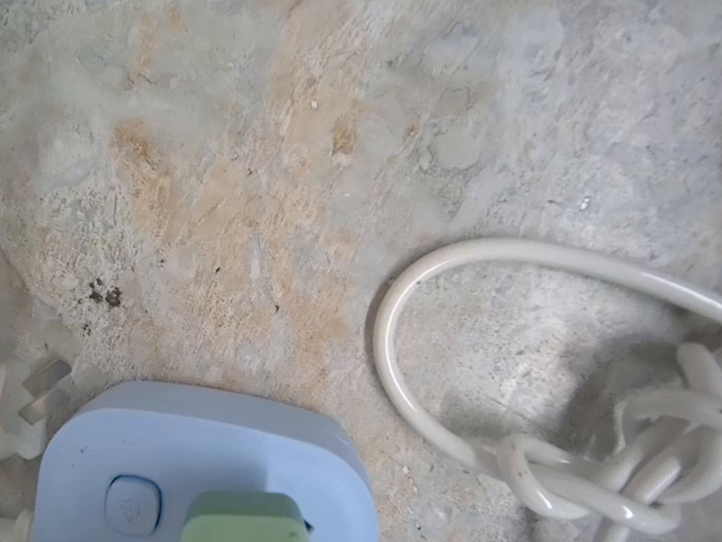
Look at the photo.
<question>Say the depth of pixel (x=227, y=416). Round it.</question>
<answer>approx. 5 inches</answer>
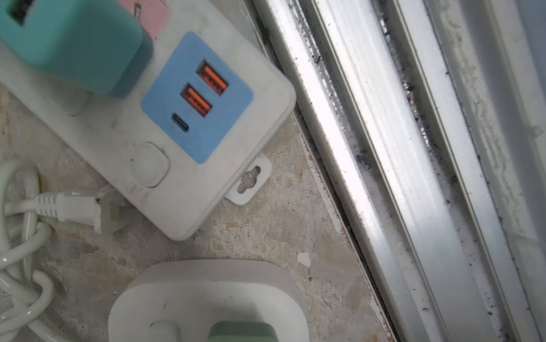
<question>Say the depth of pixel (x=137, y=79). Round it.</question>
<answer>approx. 4 inches</answer>
